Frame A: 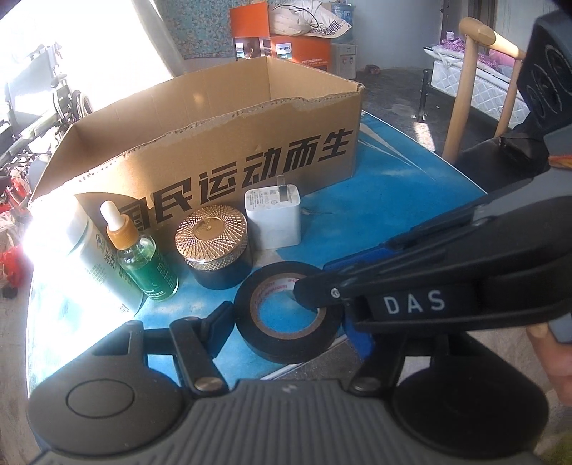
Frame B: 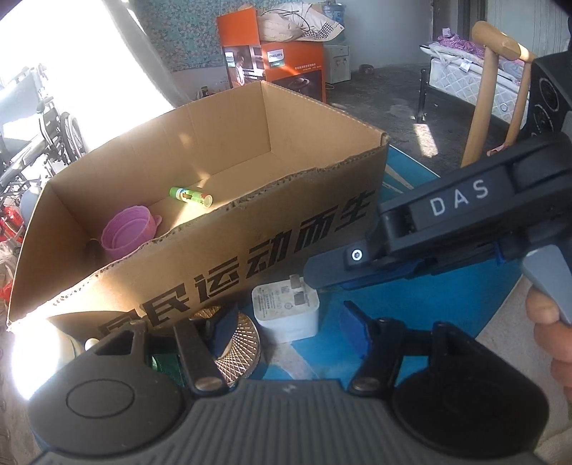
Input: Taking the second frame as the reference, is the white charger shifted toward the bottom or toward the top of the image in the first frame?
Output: Toward the top.
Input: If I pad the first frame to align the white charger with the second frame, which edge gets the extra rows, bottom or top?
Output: Top.
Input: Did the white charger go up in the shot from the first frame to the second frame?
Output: No.
